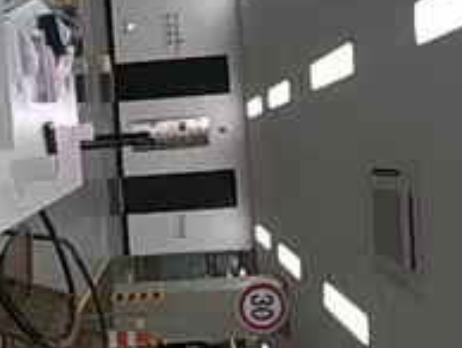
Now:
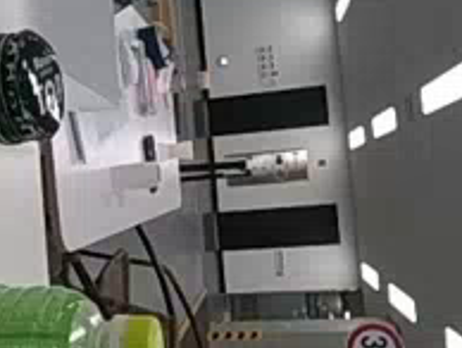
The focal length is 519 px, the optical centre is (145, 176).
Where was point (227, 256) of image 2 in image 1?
[131, 219]
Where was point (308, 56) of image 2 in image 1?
[212, 24]
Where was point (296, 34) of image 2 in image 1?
[201, 2]
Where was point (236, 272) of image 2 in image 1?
[140, 235]
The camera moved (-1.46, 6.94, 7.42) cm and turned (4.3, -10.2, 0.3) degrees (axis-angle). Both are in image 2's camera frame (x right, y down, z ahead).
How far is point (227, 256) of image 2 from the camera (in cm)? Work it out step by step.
In image 1: (131, 219)
Lens distortion: small
Corrected for the turn = (131, 219) rotated by (-4.3, 10.2, -0.3) degrees = (225, 259)
Shift in y = 259 − 256 = 3 px, too small to triangulate
Depth by eye ≈ 725.0 cm
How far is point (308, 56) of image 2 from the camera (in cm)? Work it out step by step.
In image 1: (212, 24)
Lens distortion: small
Corrected for the turn = (212, 24) rotated by (-4.3, 10.2, -0.3) degrees = (306, 60)
Shift in y = 60 − 56 = 4 px, too small to triangulate
Depth by eye ≈ 705.9 cm
